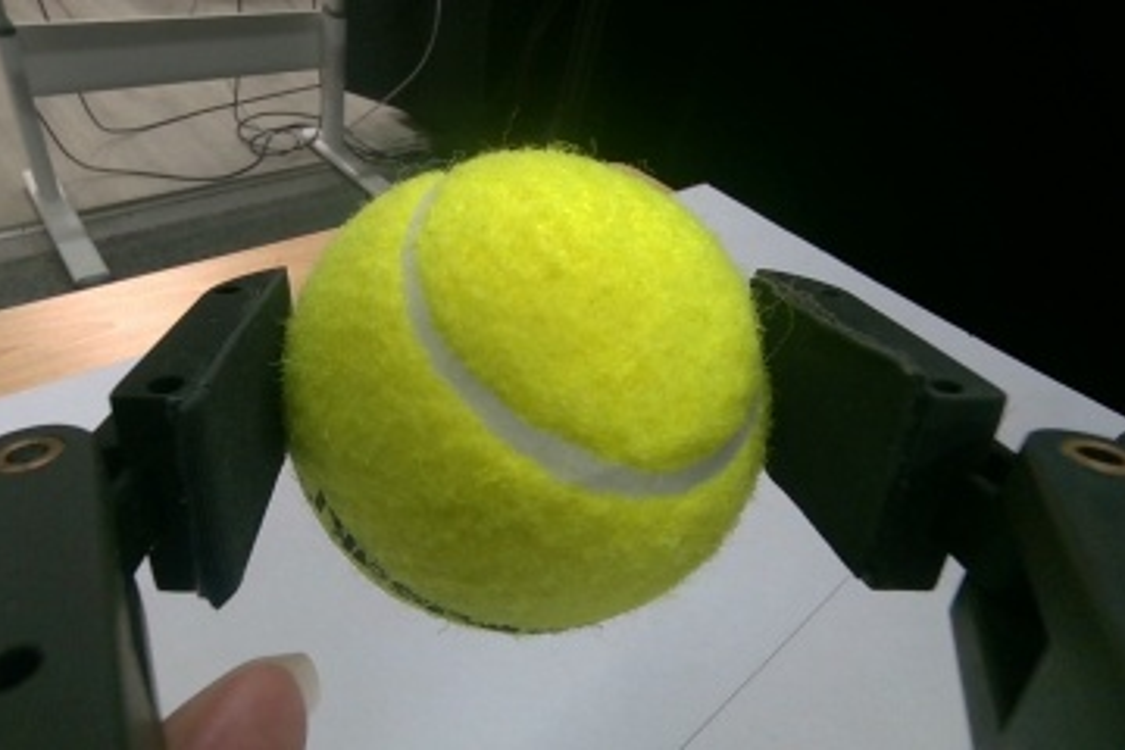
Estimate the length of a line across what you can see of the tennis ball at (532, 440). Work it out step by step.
Real size ≈ 5.4 cm
Opposite edges: (482, 153), (566, 627)
Size in the image = √((566 − 482)² + (627 − 153)²) = 481 px
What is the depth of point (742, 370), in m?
0.073
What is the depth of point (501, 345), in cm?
6.4
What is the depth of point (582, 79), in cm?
149.5
